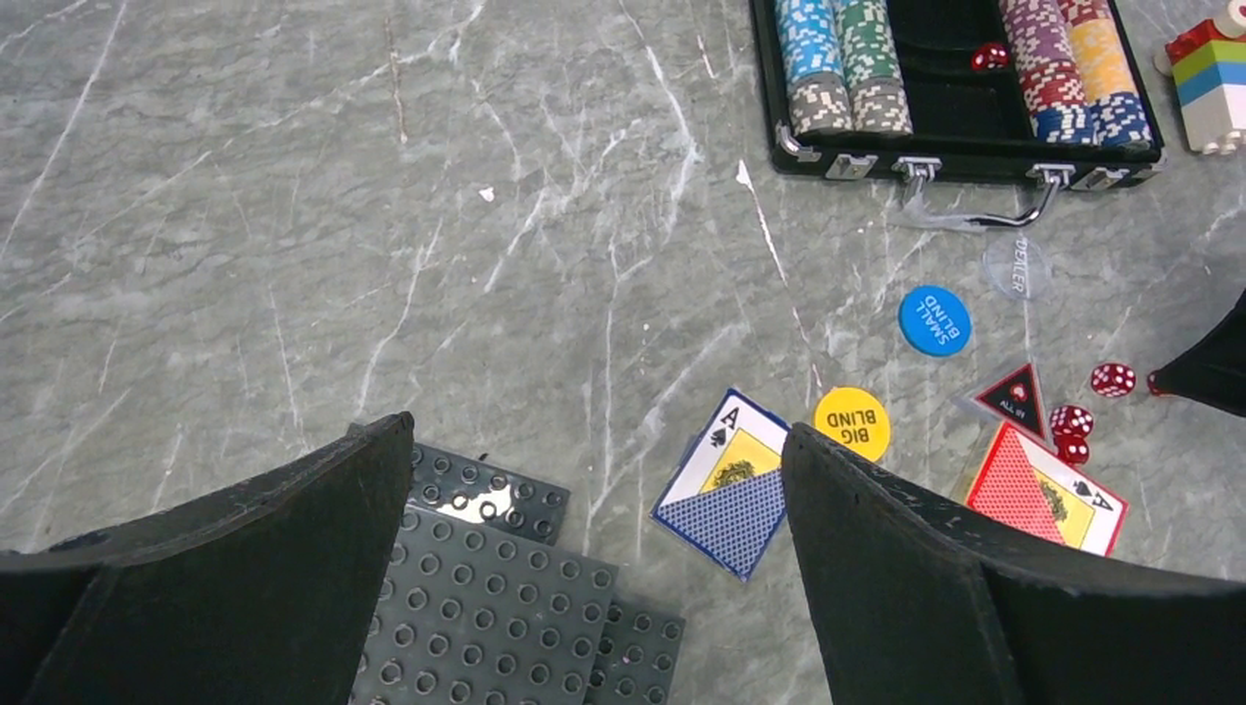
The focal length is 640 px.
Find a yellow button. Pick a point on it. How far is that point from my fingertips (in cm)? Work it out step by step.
Where the fingertips would meet: at (595, 431), depth ≈ 14.9 cm
Yellow button: at (850, 417), depth ≈ 39.7 cm
Forward = object depth - fingertip depth = 39.7 - 14.9 = 24.8 cm
Right of the fingertips ≈ 15.0 cm
Down from the fingertips ≈ 2.1 cm
Distance = √(forward² + right² + down²) = √(24.8² + 15.0² + 2.1²) = 29.1 cm
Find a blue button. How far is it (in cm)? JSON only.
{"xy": [936, 326], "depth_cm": 42.6}
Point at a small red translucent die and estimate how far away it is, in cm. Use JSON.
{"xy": [1070, 417], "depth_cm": 40.7}
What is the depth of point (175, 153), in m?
0.393
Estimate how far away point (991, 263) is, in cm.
45.0
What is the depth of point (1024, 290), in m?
0.447
